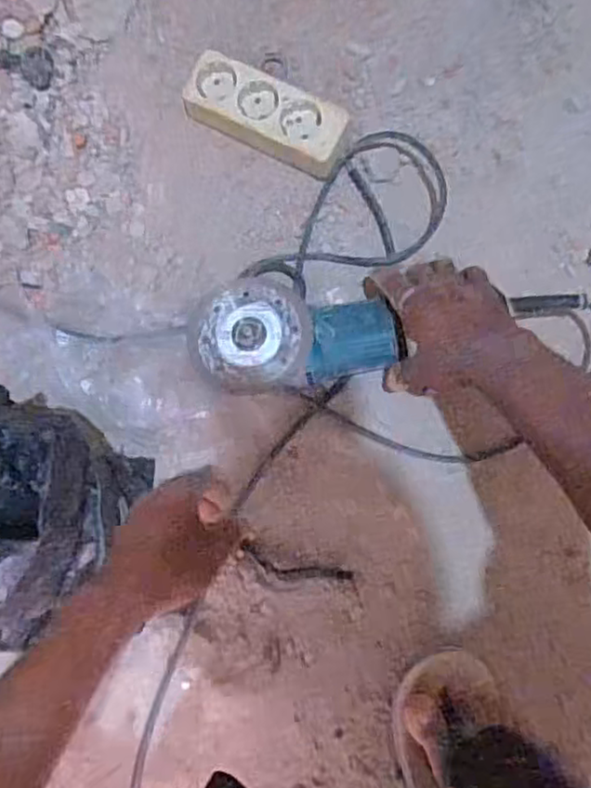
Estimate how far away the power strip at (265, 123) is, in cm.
66.1
